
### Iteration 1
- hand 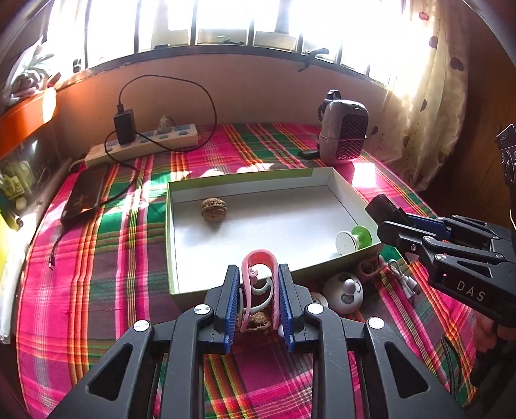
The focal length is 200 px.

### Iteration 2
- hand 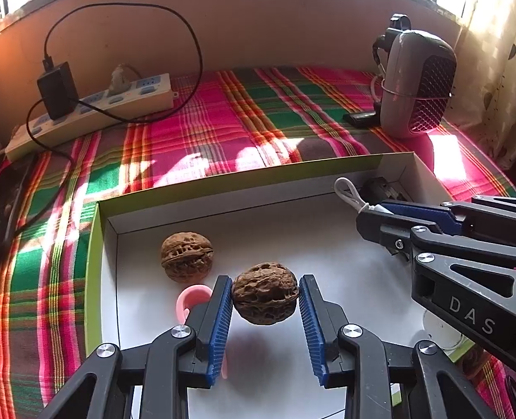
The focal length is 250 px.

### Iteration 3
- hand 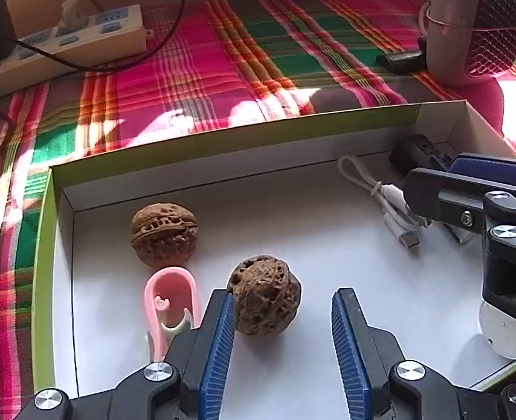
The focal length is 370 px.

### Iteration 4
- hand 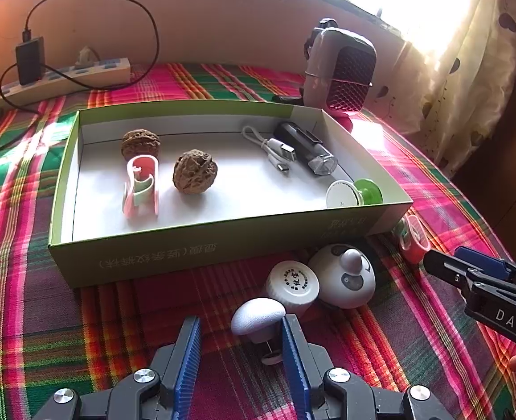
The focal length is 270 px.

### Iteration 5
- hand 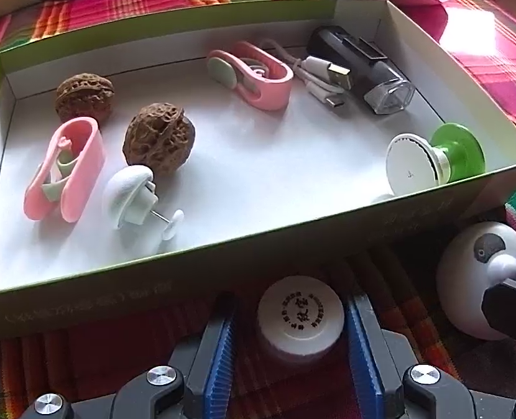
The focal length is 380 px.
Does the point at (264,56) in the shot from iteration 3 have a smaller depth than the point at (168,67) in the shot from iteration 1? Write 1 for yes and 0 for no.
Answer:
1
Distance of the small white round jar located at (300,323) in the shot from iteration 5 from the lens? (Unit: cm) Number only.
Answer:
11.0
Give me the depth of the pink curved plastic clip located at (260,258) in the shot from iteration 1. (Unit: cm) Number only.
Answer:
11.6
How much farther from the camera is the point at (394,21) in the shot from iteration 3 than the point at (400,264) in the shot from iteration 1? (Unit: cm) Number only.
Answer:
15.6
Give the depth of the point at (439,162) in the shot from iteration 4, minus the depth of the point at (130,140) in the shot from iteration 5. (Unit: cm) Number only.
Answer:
57.8
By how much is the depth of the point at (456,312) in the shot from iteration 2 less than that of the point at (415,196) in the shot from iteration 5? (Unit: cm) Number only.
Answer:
5.8
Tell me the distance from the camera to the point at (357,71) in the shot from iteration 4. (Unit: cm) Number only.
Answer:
33.2
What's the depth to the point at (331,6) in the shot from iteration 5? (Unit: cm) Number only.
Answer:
20.6
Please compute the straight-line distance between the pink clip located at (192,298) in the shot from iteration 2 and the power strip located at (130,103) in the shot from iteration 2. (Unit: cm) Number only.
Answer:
24.5
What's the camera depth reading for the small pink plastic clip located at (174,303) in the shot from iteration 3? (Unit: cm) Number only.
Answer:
14.1
